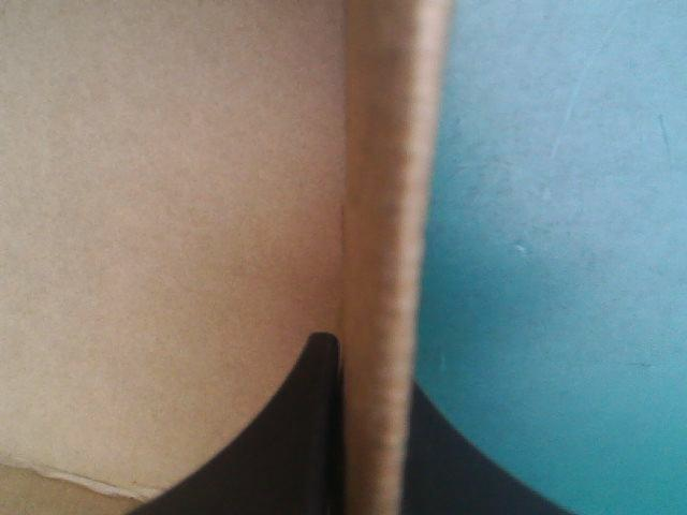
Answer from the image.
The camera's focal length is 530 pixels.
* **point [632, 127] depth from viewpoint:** 13.9 cm
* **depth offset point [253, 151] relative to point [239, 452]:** 7.3 cm
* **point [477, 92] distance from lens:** 14.2 cm
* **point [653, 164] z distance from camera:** 14.0 cm
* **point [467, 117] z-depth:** 14.4 cm
